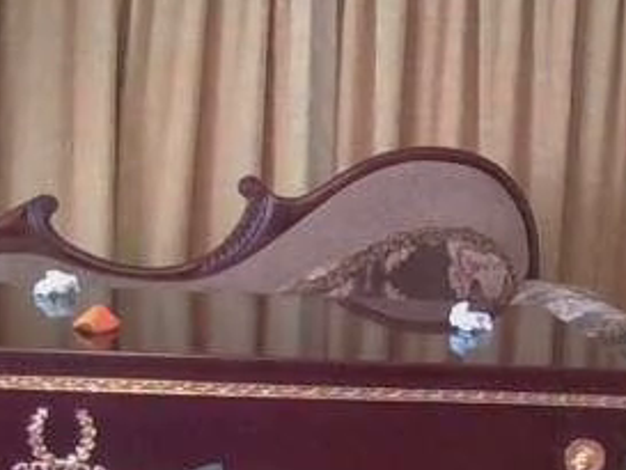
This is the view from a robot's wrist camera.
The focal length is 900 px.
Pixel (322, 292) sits 2.26 meters from the camera.
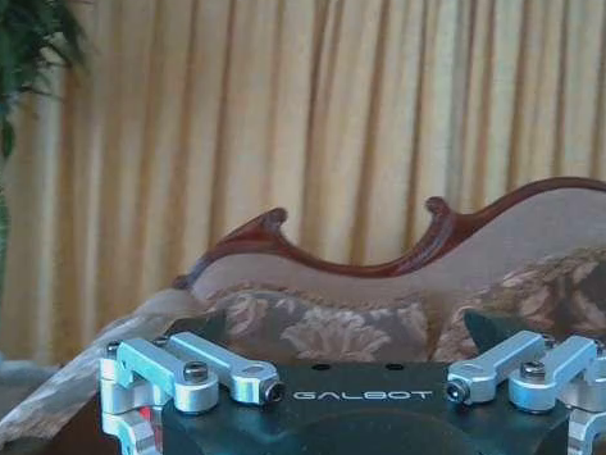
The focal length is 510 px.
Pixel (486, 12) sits 2.22 meters from the camera.
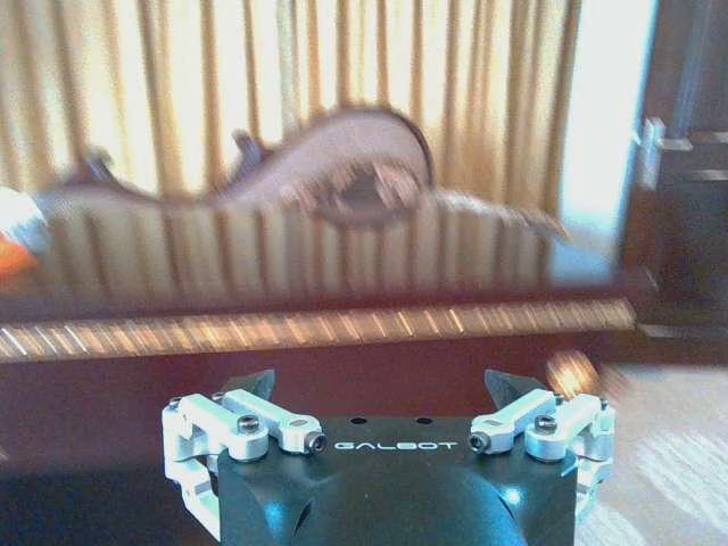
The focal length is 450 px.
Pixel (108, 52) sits 2.13 meters from the camera.
